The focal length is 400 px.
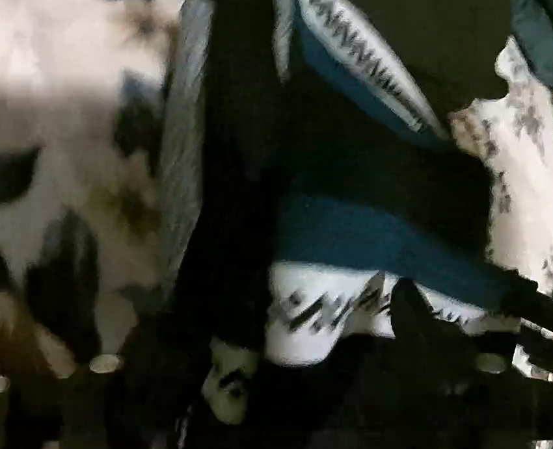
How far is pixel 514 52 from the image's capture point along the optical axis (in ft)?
1.702

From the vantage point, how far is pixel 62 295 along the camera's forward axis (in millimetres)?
124

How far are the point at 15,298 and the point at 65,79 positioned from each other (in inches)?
3.20

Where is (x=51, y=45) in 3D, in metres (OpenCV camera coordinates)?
(-0.087, -0.065, 0.124)

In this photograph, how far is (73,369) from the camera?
0.122 metres

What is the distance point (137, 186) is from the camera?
0.480 feet

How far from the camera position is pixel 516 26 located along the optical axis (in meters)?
0.495

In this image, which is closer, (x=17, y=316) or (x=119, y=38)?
(x=17, y=316)

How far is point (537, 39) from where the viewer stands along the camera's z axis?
0.512m

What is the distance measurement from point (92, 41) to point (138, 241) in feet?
0.266

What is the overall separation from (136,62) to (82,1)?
36 millimetres

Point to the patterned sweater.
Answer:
(357, 208)

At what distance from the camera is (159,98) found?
15.3 cm

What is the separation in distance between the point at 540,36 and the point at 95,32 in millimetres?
677

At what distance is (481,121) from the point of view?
0.382m

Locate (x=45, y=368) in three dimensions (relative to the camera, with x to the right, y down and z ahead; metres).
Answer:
(-0.079, 0.051, 0.114)

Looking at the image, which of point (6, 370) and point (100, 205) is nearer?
point (6, 370)
